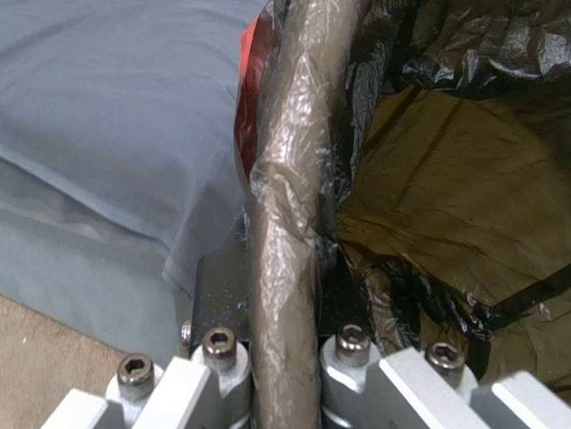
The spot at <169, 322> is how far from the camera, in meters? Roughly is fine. around 0.51 meters
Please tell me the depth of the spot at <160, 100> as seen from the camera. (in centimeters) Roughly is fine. around 42 centimeters
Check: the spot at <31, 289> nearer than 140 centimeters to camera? yes
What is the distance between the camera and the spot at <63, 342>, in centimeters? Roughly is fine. around 59 centimeters
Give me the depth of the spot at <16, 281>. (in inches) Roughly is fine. around 23 inches
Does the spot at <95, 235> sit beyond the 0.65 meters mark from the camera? no
